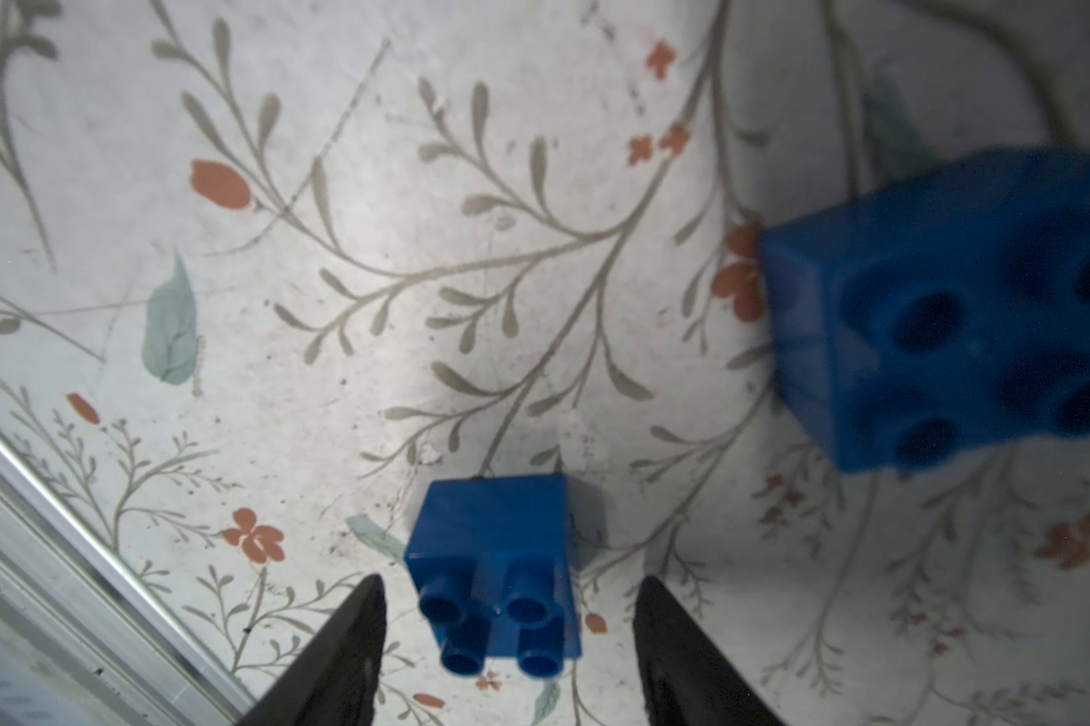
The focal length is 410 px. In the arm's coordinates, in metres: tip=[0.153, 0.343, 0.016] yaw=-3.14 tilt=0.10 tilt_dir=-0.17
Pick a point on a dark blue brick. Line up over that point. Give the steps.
Dark blue brick: at (492, 550)
Spot straight below the gripper: (517, 598)
Offset right in the image ≈ -0.004 m
Offset up in the image ≈ 0.025 m
Image right, in the arm's axes = (cos(yaw), sin(yaw)) = (cos(-3.14), sin(-3.14)) = (-1.000, -0.002)
Image up, in the arm's axes = (-sin(yaw), cos(yaw)) = (0.002, -1.000)
Move = offset right * image right + offset up * image up = -0.004 * (-1.000, -0.002) + 0.025 * (0.002, -1.000) = (0.004, -0.025) m
Goal = tip + move = (0.153, 0.343) + (0.004, -0.025) = (0.157, 0.318) m
Length of the move = sqrt(0.004^2 + (-0.025)^2) = 0.025 m
Lined up to begin with (within 0.02 m)? 0.025 >= 0.02, so no
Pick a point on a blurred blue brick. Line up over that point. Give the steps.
Blurred blue brick: at (952, 334)
Spot straight below the gripper: (517, 598)
Offset right in the image ≈ 0.051 m
Offset up in the image ≈ 0.069 m
Image right, in the arm's axes = (cos(yaw), sin(yaw)) = (cos(-3.14), sin(-3.14)) = (-1.000, -0.002)
Image up, in the arm's axes = (-sin(yaw), cos(yaw)) = (0.002, -1.000)
Move = offset right * image right + offset up * image up = 0.051 * (-1.000, -0.002) + 0.069 * (0.002, -1.000) = (-0.051, -0.069) m
Goal = tip + move = (0.153, 0.343) + (-0.051, -0.069) = (0.102, 0.274) m
Length of the move = sqrt((-0.051)^2 + (-0.069)^2) = 0.086 m
Lined up to begin with (within 0.02 m)? 0.086 >= 0.02, so no
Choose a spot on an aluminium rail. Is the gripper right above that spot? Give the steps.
Aluminium rail: at (66, 513)
Spot straight below the gripper: (517, 598)
Offset right in the image ≈ -0.130 m
Offset up in the image ≈ -0.001 m
Image right, in the arm's axes = (cos(yaw), sin(yaw)) = (cos(-3.14), sin(-3.14)) = (-1.000, -0.002)
Image up, in the arm's axes = (-sin(yaw), cos(yaw)) = (0.002, -1.000)
Move = offset right * image right + offset up * image up = -0.130 * (-1.000, -0.002) + (-0.001) * (0.002, -1.000) = (0.130, 0.001) m
Goal = tip + move = (0.153, 0.343) + (0.130, 0.001) = (0.283, 0.344) m
Length of the move = sqrt(0.130^2 + 0.001^2) = 0.130 m
Lined up (within 0.02 m)? 0.130 >= 0.02, so no
